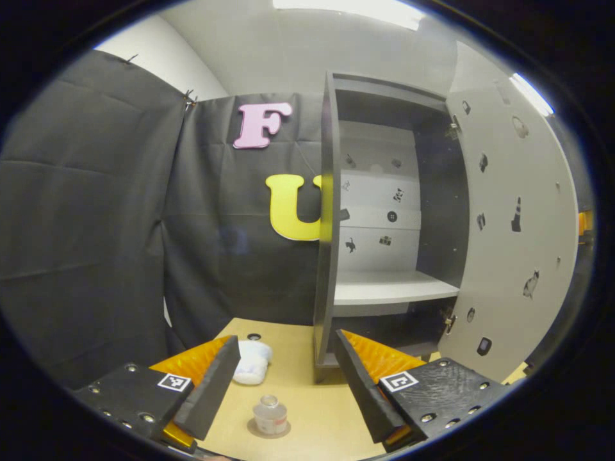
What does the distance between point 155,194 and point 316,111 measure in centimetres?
96.4

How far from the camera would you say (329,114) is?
41.7cm

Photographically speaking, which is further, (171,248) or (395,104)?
(171,248)

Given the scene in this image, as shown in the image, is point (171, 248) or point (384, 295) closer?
point (384, 295)

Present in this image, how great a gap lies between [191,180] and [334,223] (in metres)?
0.782

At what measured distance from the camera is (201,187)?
0.845 metres

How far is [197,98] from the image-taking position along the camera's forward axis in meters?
0.940

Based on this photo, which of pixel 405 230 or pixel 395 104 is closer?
pixel 395 104

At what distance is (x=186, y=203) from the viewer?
0.820 meters

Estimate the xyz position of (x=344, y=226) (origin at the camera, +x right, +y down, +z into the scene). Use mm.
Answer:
(132, -14, 713)

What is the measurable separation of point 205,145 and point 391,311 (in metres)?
1.184

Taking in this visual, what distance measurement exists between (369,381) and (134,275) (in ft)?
3.090

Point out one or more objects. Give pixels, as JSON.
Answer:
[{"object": "small clear bottle", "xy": [270, 414]}]

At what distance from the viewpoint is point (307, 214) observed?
86.7cm

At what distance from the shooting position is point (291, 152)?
0.912 metres

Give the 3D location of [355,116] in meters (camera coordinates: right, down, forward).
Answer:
(0.191, -0.482, 0.646)

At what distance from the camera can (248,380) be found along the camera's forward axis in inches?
15.30

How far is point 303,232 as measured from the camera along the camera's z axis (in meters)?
0.855
